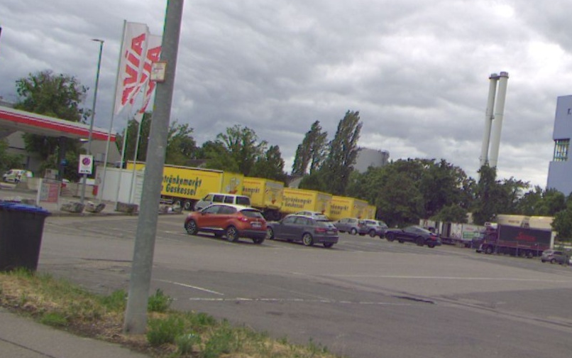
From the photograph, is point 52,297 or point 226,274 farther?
point 226,274

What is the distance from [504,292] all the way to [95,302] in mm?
16360

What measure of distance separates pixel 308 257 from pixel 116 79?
18.5m

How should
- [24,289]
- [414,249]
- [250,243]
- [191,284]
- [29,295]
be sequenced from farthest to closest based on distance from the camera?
1. [414,249]
2. [250,243]
3. [191,284]
4. [24,289]
5. [29,295]

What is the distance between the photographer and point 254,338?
7679 millimetres

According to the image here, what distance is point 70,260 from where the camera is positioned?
15254 mm

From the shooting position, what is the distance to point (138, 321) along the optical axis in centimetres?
746

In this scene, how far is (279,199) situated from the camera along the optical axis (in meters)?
69.6

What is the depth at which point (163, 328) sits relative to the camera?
693cm

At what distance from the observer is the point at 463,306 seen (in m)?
17.1

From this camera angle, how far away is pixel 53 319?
7800 millimetres

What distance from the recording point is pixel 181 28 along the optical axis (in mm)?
7635

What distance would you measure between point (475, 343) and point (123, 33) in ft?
114

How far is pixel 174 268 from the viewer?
1680 cm

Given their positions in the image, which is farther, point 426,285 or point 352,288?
point 426,285

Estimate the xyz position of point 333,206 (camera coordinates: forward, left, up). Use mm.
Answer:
(78440, -5288, -2895)

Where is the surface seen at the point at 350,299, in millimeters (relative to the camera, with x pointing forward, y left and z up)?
(14946, -1381, -2472)

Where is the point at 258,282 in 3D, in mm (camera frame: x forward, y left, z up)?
(16136, 573, -2243)

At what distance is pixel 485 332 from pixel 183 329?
262 inches

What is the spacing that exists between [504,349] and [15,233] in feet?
23.8

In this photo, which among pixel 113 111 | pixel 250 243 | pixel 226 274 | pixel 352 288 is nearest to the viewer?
pixel 226 274

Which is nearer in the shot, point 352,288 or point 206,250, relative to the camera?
point 352,288

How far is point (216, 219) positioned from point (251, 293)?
1921cm
